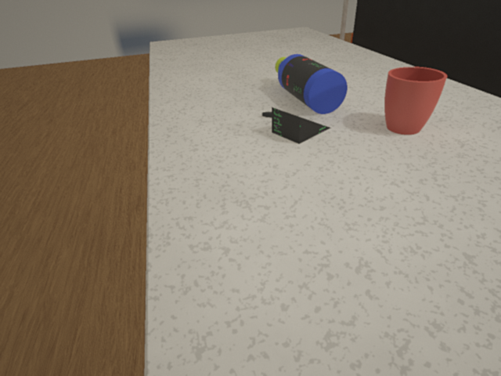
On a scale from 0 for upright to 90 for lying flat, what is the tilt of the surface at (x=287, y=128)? around 0°
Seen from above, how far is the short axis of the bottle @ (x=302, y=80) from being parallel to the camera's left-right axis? around 16°
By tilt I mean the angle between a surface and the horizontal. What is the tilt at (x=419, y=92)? around 88°
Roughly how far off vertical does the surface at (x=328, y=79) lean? around 0°
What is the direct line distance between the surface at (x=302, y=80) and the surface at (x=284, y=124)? around 0.10 m
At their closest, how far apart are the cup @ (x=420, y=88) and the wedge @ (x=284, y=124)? around 0.07 m
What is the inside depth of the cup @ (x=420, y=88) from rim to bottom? around 0.06 m
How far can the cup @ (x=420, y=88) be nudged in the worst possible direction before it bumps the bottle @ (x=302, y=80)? around 0.06 m
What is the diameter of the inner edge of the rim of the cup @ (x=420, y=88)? around 0.05 m
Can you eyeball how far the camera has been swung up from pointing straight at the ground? around 55°
